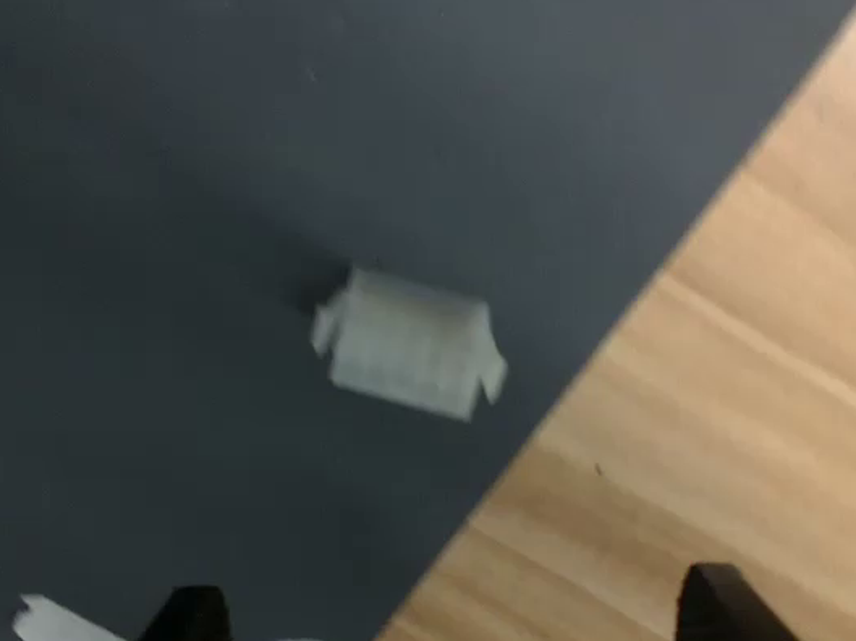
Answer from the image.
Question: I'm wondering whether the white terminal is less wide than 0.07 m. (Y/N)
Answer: Y

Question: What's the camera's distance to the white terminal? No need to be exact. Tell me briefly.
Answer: Maybe 0.16 m.

